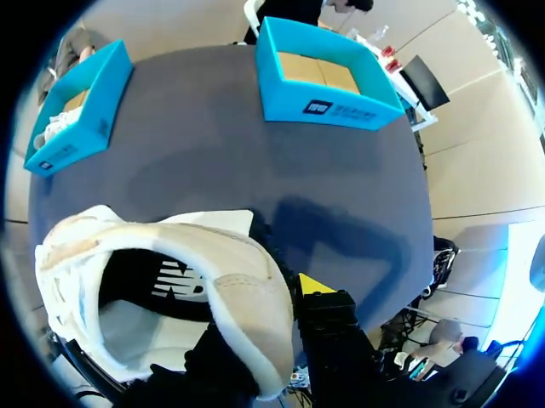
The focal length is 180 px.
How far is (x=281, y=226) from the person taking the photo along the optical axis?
37.4 cm

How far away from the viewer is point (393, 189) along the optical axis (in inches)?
19.64

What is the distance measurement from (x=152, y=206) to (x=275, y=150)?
11.54 inches

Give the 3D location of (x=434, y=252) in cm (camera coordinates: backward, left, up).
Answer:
(-106.3, -124.0, -35.5)

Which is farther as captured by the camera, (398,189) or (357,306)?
(398,189)

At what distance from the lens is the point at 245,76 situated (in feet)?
1.235

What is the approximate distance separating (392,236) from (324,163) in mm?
318

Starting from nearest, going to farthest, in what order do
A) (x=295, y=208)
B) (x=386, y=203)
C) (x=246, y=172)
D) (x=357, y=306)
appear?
1. (x=246, y=172)
2. (x=295, y=208)
3. (x=357, y=306)
4. (x=386, y=203)

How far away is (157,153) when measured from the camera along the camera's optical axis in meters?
0.301

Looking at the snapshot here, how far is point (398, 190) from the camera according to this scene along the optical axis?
50.9 centimetres

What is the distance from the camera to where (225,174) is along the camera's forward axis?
13.62 inches

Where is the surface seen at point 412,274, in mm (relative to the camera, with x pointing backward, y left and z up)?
(-513, -480, -247)

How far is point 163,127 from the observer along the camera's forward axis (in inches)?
12.08

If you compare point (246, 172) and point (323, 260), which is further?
point (323, 260)

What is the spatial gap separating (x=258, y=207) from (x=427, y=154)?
2.437m

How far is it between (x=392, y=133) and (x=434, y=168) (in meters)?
1.821

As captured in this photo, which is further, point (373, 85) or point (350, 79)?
point (350, 79)

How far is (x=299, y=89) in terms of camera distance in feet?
0.916

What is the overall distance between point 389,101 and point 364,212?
353mm

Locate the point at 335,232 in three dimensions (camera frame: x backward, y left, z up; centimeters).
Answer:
(-41.4, -12.3, -5.6)

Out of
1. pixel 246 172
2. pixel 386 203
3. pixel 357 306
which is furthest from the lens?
pixel 386 203

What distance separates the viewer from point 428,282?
560 mm

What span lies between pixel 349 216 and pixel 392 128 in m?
0.421
